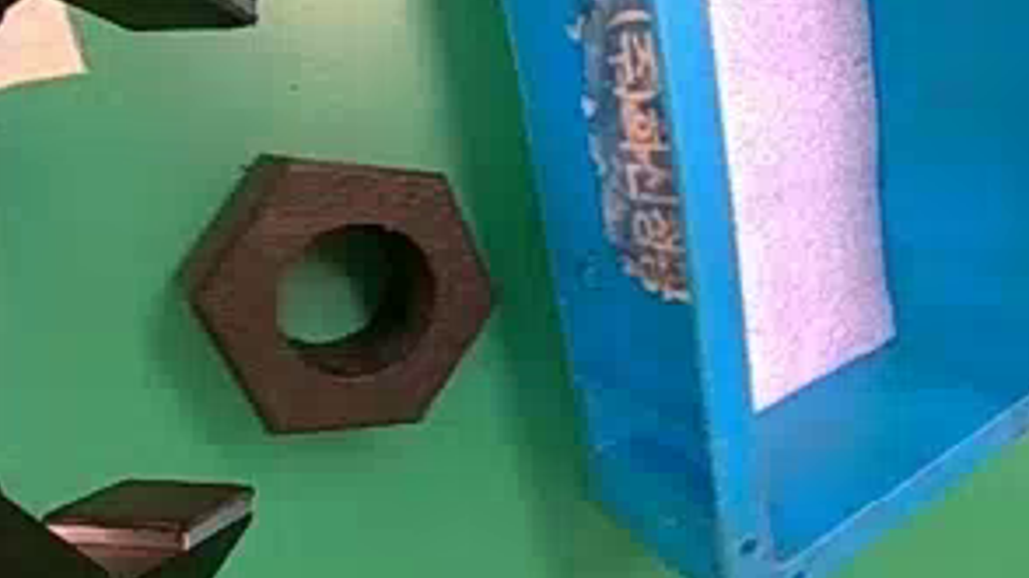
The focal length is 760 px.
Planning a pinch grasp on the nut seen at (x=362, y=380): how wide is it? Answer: Something like 0.093 meters.
